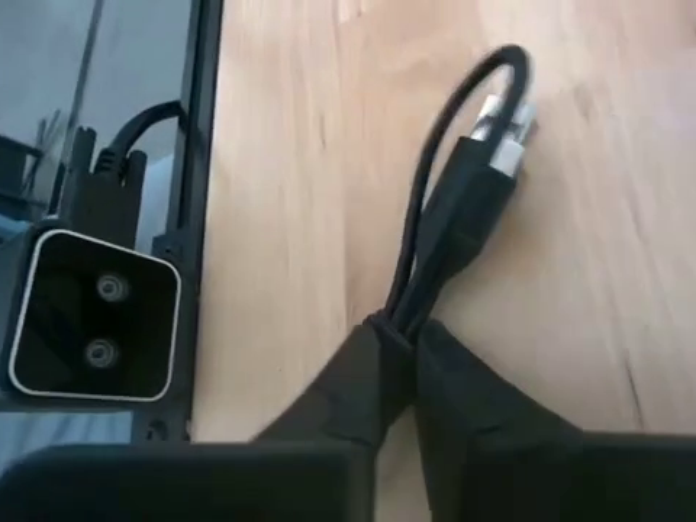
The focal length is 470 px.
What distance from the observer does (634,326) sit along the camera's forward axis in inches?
2.85

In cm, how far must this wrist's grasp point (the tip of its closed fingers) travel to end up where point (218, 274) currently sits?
4.6

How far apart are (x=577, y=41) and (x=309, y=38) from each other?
0.066m

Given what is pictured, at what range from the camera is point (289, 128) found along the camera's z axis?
0.119m

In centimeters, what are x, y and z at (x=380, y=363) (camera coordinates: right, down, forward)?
(0.6, 1.9, 8.8)

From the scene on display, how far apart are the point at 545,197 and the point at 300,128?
0.061 meters

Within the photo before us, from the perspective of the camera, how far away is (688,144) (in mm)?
74

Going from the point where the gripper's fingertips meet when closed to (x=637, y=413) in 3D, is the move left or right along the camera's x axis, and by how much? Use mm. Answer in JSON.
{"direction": "right", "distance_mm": 33}

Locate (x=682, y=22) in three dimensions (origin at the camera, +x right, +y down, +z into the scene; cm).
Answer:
(5.6, -4.0, 7.9)

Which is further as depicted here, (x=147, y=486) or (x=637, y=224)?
(x=637, y=224)

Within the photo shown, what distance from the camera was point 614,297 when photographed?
7.4 cm

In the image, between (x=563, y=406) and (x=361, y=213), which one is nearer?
(x=563, y=406)

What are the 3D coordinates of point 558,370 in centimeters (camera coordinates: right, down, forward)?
(3.4, 1.8, 7.5)

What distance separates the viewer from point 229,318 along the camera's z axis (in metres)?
0.112

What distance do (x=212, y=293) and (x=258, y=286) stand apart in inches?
0.53

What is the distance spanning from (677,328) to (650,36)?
0.164 ft

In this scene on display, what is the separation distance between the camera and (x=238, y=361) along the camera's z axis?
0.108 meters

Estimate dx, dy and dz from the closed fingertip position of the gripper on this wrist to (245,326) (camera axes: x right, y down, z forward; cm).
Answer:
(-3.4, -0.4, 0.1)

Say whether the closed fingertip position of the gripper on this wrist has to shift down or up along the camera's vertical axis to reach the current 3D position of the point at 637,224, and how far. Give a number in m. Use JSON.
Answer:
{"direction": "up", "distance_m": 0.025}

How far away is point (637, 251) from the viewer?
7.4 centimetres

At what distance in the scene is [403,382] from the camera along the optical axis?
0.087 m

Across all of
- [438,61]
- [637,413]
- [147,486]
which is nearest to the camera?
[147,486]

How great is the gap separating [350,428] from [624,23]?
3.28 inches

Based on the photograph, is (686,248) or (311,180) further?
(311,180)

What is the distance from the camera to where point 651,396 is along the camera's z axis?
0.069 meters

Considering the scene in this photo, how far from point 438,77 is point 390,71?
1.2 cm

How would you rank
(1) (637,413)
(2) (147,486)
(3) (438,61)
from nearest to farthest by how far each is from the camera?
(2) (147,486) < (1) (637,413) < (3) (438,61)
